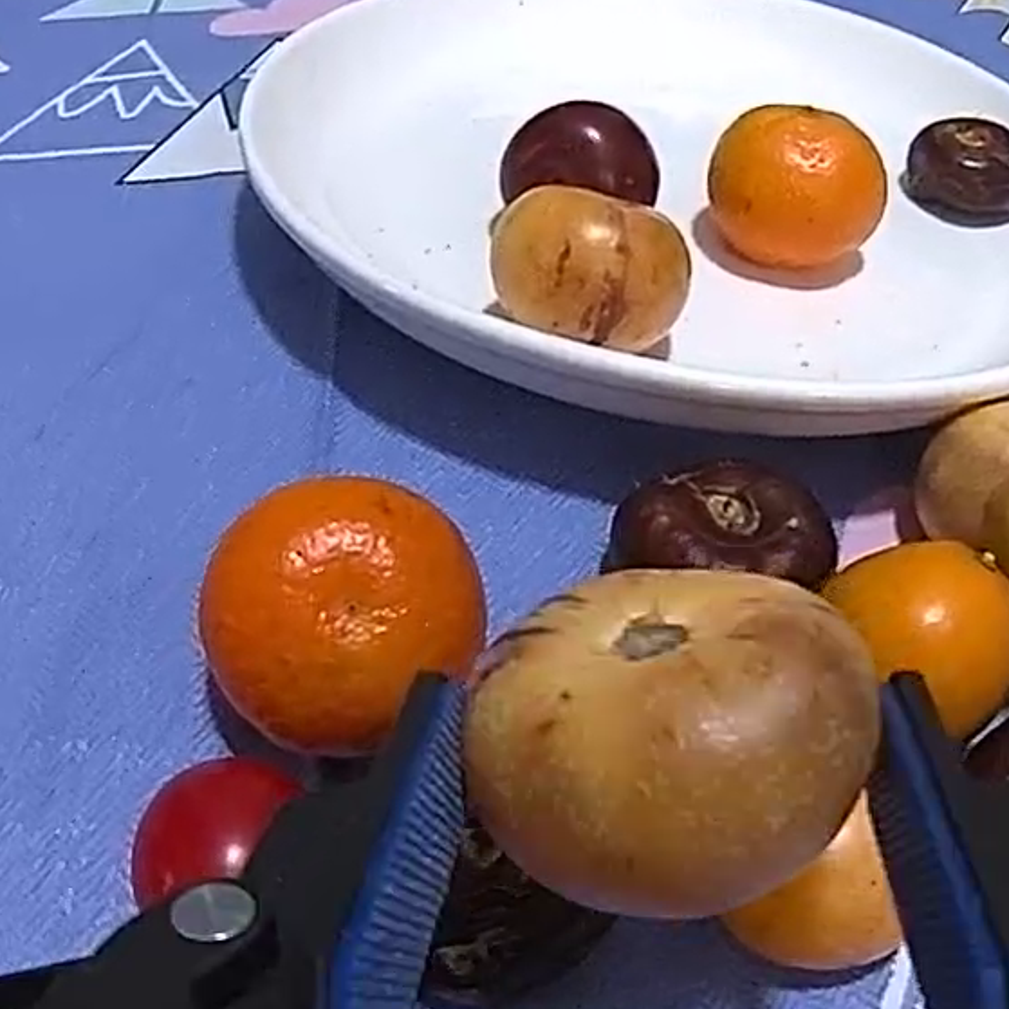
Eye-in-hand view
To tow the tan fruit at [675, 735] further from the centre of the photo, which side of it should the rope be tied to, left or right? Right
Sorting detections by x descending, would the tan fruit at [675, 735] come before or after an object sitting exactly at the image centre? Before
